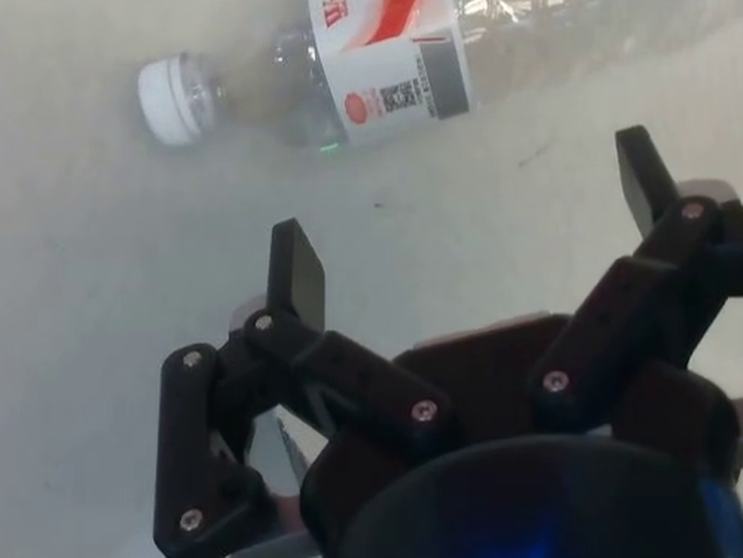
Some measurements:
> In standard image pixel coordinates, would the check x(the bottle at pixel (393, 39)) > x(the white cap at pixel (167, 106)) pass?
Yes.
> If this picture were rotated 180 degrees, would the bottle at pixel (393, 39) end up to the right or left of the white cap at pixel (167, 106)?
Left.
